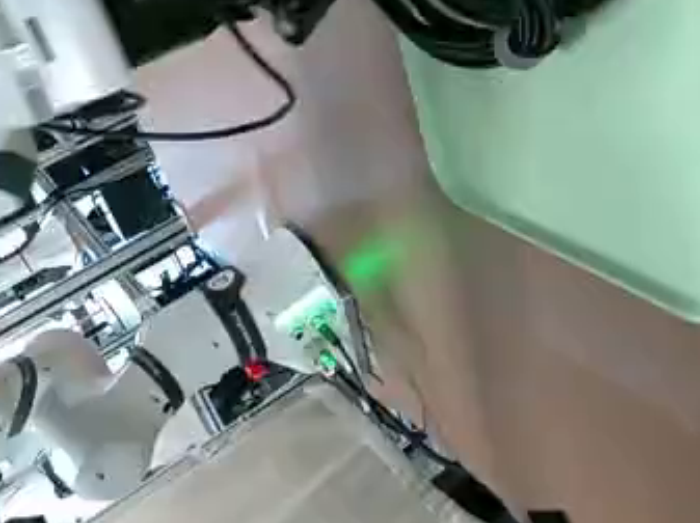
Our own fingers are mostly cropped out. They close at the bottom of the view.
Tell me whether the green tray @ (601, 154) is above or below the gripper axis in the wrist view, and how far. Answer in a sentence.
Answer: Moving 0.065 m up aligns it.
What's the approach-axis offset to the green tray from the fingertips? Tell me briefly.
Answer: 0.330 m forward.
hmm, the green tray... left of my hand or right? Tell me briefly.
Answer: Right, as far as I can tell.
